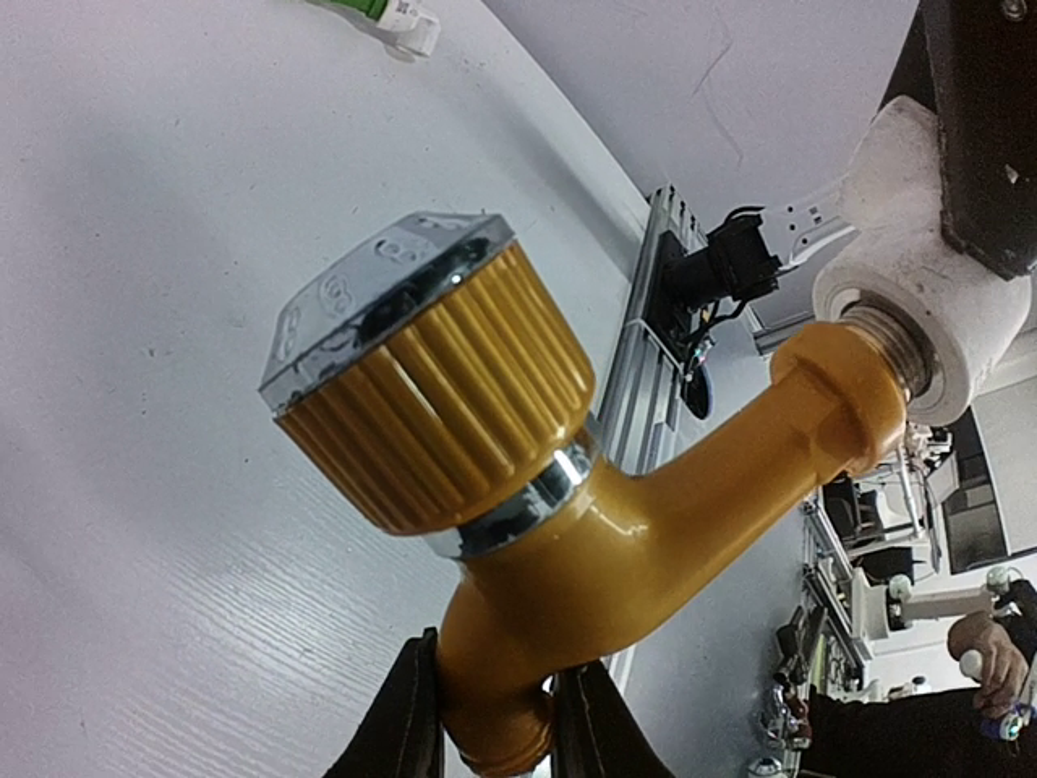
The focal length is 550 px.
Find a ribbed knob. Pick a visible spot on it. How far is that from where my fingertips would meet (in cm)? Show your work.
Where the fingertips would meet: at (506, 658), depth ≈ 9.4 cm
Ribbed knob: at (448, 417), depth ≈ 5.8 cm
Forward = object depth − fingertip depth = 5.8 − 9.4 = -3.6 cm
Right of the fingertips ≈ -0.6 cm
Down from the fingertips ≈ -4.8 cm
Total distance = √(forward² + right² + down²) = √((-3.6)² + (-0.6)² + (-4.8)²) = 6.0 cm
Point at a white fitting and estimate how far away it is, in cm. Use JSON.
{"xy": [898, 266], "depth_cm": 7.5}
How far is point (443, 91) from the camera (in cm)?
45.5
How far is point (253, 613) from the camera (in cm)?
22.1
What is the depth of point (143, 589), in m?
0.19
